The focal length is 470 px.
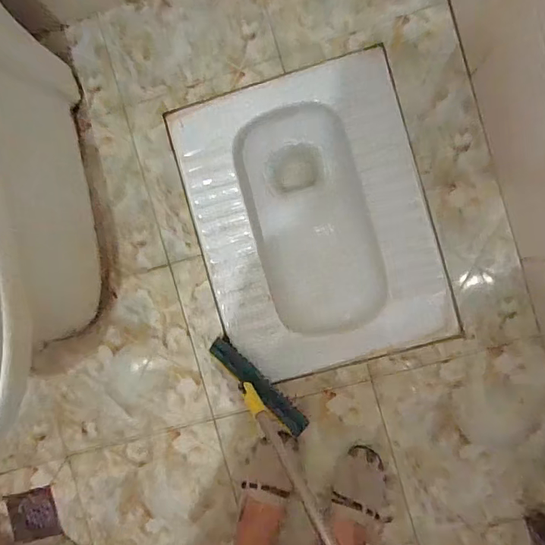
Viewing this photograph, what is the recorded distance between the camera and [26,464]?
897mm

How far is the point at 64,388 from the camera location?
0.899 meters

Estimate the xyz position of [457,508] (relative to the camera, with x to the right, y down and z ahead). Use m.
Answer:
(0.328, 0.419, 0.839)

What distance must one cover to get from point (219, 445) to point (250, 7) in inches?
31.43

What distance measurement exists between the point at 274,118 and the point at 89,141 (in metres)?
0.358

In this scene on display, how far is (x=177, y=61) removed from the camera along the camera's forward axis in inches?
34.25

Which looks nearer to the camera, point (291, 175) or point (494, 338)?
point (494, 338)

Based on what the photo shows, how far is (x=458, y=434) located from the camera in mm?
838

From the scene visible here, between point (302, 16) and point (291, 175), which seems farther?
point (291, 175)

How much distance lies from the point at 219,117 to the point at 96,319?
1.444ft

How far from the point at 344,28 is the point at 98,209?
549 mm

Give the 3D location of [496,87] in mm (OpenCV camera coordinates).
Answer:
(358, -296, 756)

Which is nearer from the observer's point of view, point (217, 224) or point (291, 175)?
point (217, 224)

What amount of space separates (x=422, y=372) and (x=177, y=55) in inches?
28.69

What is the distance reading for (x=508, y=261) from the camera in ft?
2.662

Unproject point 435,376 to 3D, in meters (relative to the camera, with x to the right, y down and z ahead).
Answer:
(0.290, 0.186, 0.841)

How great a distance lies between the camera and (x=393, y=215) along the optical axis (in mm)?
835

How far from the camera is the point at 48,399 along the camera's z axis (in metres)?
0.899

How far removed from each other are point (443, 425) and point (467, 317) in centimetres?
19.8

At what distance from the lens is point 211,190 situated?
0.871 metres

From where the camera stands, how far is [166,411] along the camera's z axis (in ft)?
2.859
